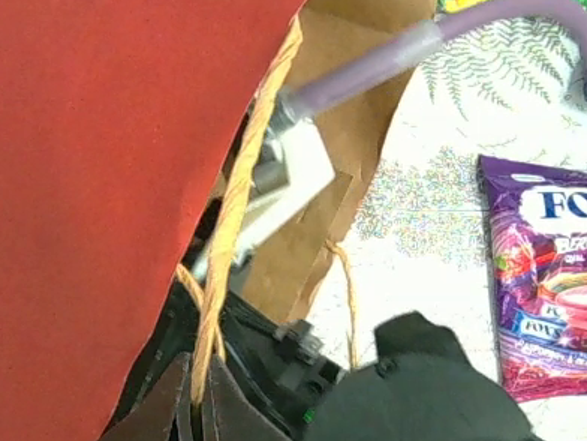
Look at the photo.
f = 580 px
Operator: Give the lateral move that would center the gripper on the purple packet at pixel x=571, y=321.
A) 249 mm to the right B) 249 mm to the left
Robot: A) 249 mm to the right
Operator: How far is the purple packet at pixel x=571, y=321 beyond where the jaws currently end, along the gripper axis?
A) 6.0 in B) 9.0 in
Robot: A) 6.0 in
